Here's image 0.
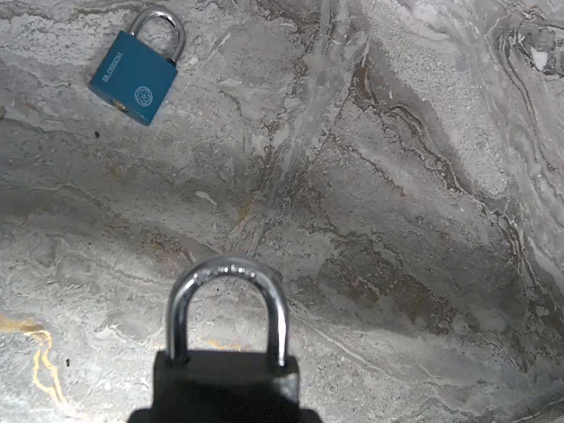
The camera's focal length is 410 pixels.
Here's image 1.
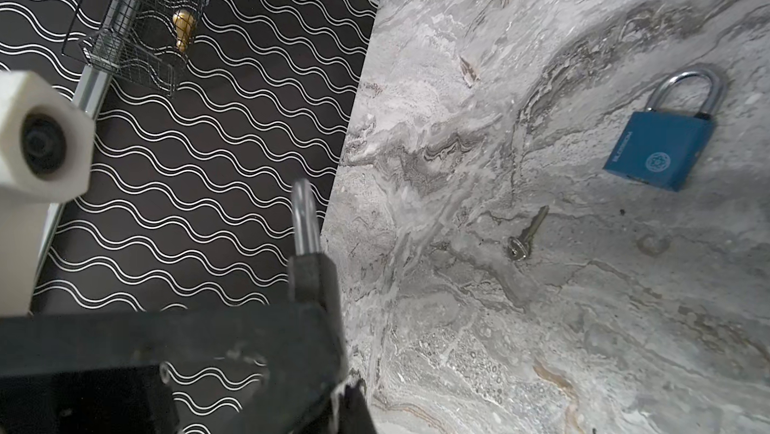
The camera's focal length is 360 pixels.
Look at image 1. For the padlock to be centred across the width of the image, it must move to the left.
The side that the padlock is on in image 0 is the left.
